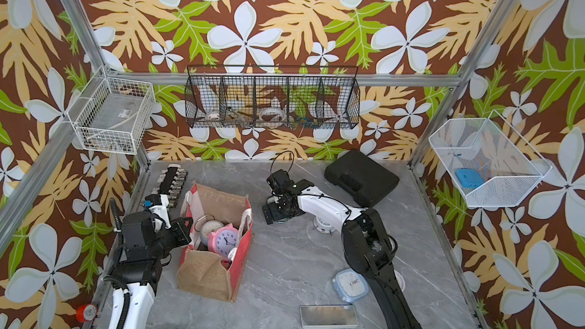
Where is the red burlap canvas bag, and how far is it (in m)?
(200, 271), 0.760 m
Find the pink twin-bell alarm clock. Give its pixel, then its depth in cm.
(220, 241), 84.6 cm
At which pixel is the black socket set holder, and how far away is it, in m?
(170, 183), 1.135 m
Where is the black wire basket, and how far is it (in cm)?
(223, 97), 98.0 cm
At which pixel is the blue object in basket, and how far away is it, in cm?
(468, 178), 81.8 cm
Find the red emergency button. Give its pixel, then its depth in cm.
(82, 314), 82.0 cm
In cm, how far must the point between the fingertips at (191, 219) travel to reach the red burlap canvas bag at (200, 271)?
14.6
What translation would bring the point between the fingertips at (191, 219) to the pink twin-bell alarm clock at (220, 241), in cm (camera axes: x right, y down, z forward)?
7.3, 7.4, 5.3
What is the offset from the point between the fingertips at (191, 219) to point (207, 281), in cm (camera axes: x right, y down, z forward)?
5.6, 15.7, -5.8
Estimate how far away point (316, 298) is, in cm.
86.8
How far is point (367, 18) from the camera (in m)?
0.812
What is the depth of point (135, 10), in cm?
79.6
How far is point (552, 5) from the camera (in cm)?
66.1
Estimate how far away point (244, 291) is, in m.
0.881
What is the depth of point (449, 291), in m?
0.883
